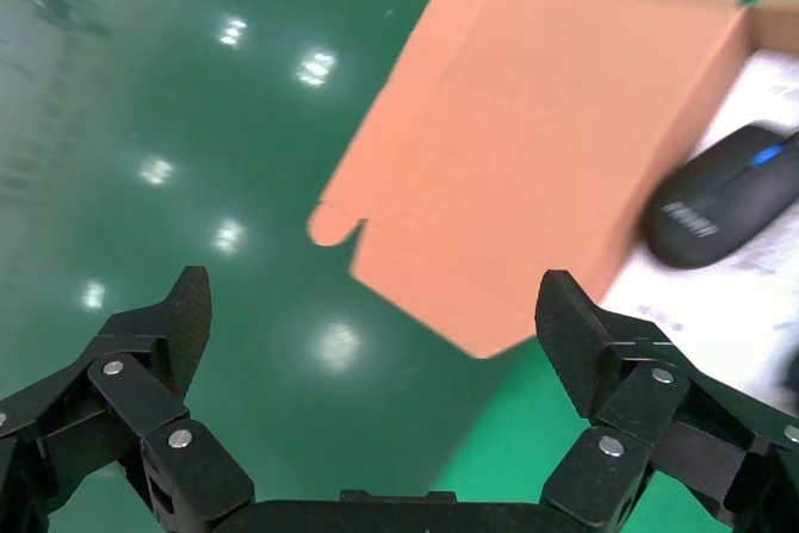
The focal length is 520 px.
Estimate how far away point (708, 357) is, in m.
0.328
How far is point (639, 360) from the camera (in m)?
0.111
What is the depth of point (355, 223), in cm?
53.6
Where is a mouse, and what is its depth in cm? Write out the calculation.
Pixel: (731, 190)
Edge pixels: (699, 154), (757, 234)
Apparent span = √((757 − 699)² + (234 − 154)²) = 99 px
Real span ≈ 6.2 cm
Depth = focal length × real span ÷ apparent span = 520 × 6.2 ÷ 99 = 32.6 cm
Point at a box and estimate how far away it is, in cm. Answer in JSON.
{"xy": [569, 62], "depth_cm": 41.0}
